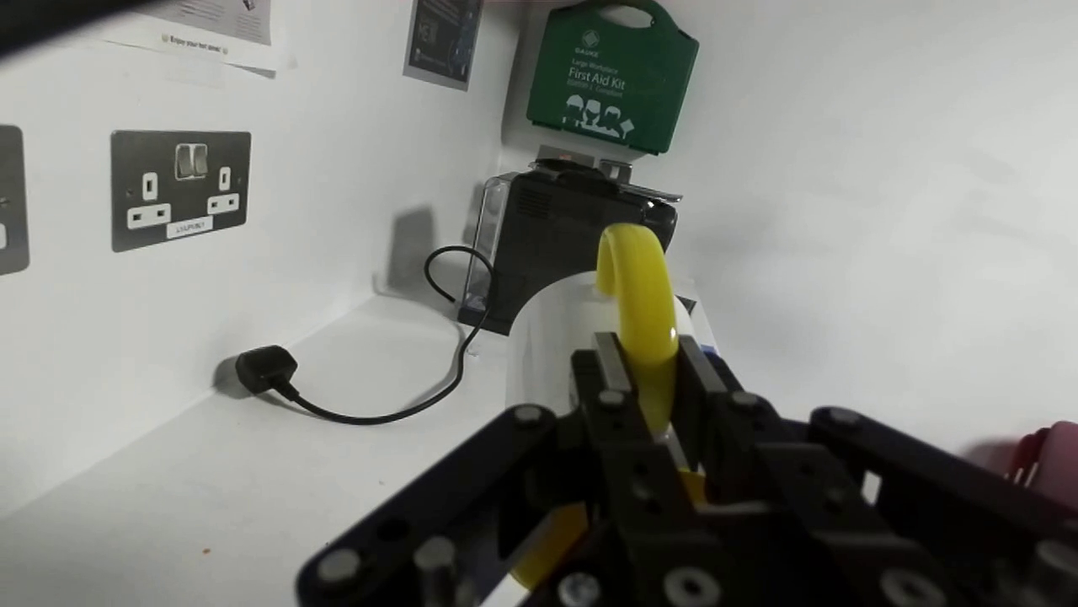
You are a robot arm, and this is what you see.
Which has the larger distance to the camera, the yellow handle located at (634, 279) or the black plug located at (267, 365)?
the black plug

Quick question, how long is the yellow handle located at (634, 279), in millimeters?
63mm

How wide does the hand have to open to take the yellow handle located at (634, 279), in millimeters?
16mm

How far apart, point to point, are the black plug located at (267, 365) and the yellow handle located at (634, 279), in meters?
0.49m

